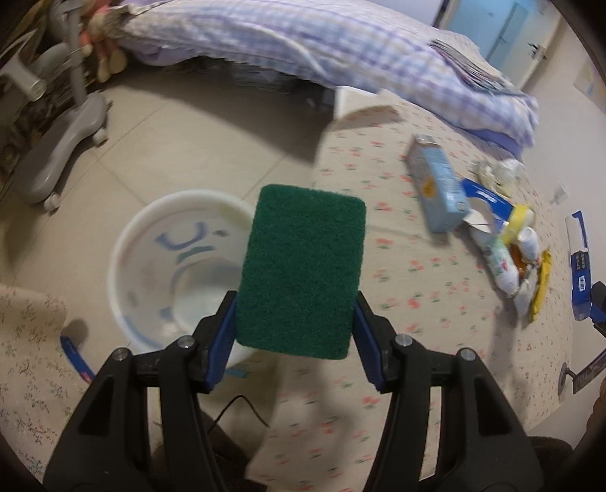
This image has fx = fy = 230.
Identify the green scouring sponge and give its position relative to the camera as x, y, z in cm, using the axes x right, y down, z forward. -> (0.4, 1.4, 10.5)
